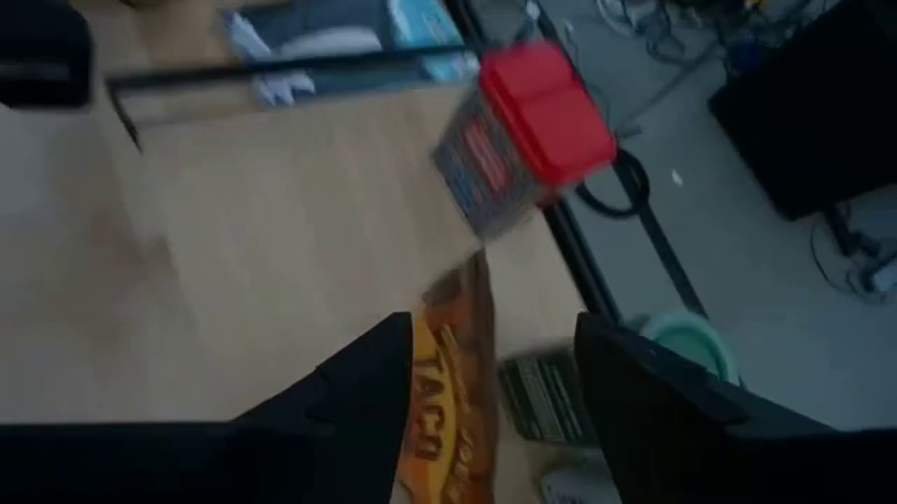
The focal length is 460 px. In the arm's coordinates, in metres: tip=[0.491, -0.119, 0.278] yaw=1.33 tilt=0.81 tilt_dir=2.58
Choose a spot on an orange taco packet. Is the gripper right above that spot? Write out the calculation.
Orange taco packet: at (446, 392)
Going straight down, the gripper lands at: (480, 340)
Offset right in the picture ≈ -0.002 m
Offset up in the picture ≈ -0.011 m
Picture right, in the arm's axes = (cos(yaw), sin(yaw)) = (cos(1.33), sin(1.33)) = (0.238, 0.971)
Picture up, in the arm's axes = (-sin(yaw), cos(yaw)) = (-0.971, 0.238)
Move = offset right × picture right + offset up × picture up = -0.002 × (0.238, 0.971) + (-0.011) × (-0.971, 0.238) = (0.010, -0.005) m
New position = tip + move = (0.491, -0.119) + (0.010, -0.005) = (0.501, -0.124) m
Distance to move = √(0.010² + (-0.005)²) = 0.011 m
Lined up (within 0.02 m)? 0.011 < 0.02, so yes
